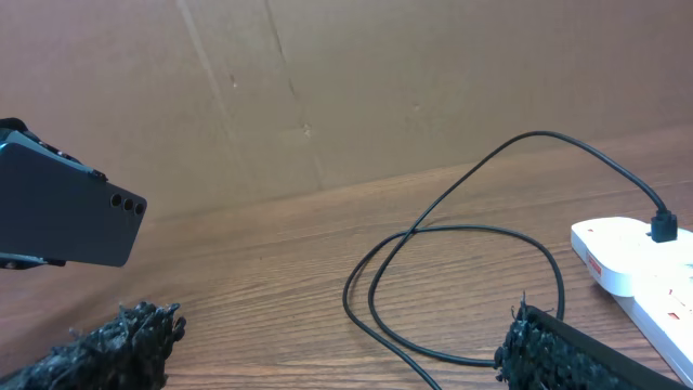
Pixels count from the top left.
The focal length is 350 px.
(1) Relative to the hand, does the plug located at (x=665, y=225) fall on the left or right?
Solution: right
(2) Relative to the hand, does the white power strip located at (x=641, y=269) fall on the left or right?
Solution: right
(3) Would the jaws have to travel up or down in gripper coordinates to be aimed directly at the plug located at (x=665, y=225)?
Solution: down
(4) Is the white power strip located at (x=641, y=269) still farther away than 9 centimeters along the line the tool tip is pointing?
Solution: yes
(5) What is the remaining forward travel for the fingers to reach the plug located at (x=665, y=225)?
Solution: about 0.153 meters
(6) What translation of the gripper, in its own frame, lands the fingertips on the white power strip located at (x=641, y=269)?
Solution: right by 0.219 meters; down by 0.086 meters; forward by 0.140 meters
